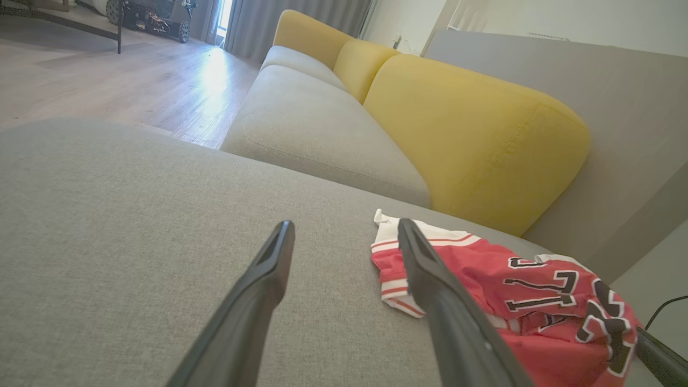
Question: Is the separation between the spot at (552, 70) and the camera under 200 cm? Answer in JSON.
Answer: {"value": true}

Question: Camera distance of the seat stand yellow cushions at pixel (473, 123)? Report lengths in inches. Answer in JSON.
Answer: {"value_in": 28}

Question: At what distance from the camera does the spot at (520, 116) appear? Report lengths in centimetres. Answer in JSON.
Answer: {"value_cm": 62}

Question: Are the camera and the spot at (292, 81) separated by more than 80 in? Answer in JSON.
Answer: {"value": false}

